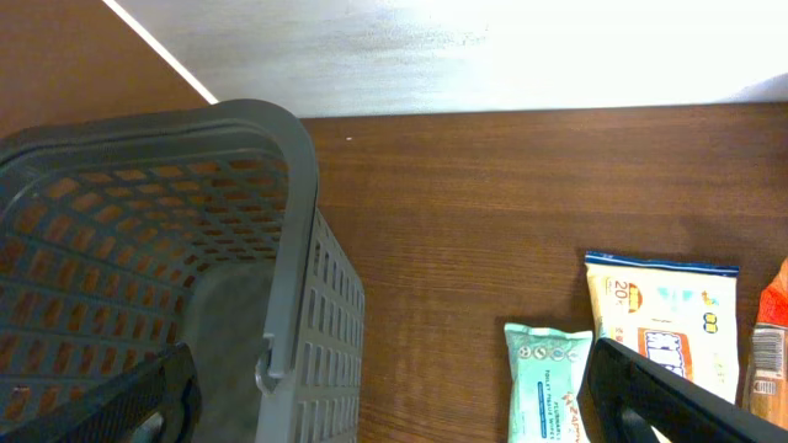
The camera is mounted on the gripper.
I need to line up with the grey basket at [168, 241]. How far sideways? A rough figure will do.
Left by 10 inches.
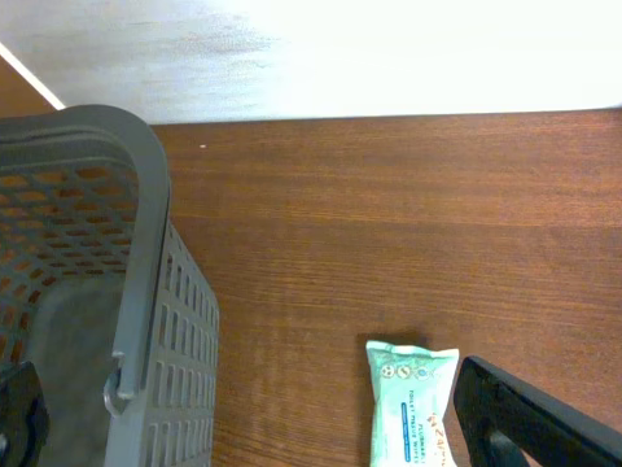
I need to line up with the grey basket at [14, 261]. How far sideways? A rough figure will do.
Left by 10 inches.
